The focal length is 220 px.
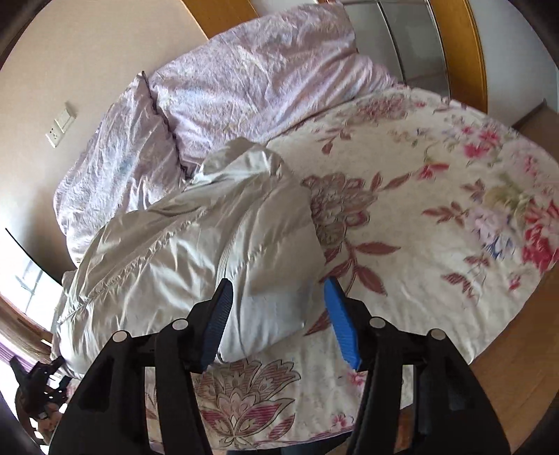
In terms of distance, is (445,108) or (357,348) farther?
(445,108)

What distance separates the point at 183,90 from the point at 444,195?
21.15 inches

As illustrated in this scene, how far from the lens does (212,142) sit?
1.499ft

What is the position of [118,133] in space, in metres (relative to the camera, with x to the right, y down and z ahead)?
(-0.435, -0.253, 0.420)

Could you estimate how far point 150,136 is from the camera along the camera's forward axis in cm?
43.8

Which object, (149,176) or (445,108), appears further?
(149,176)

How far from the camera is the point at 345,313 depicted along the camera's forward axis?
8.3 cm

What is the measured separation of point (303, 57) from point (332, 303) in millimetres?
509

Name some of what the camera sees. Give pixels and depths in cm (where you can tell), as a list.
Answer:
- floral-print bedspread (419,224): 17.5 cm
- puffy white quilted jacket (196,252)

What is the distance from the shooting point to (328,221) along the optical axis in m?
0.230

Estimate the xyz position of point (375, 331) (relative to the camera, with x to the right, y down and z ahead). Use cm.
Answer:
(3.6, 3.9, 6.8)

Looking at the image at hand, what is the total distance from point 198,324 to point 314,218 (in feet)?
0.616

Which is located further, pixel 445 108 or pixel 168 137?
pixel 168 137

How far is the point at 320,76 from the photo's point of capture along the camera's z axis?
1.278ft

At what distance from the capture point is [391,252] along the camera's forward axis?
0.569 ft

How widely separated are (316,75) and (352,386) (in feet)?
1.728

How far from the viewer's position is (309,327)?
16.4cm

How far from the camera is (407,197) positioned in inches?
7.87
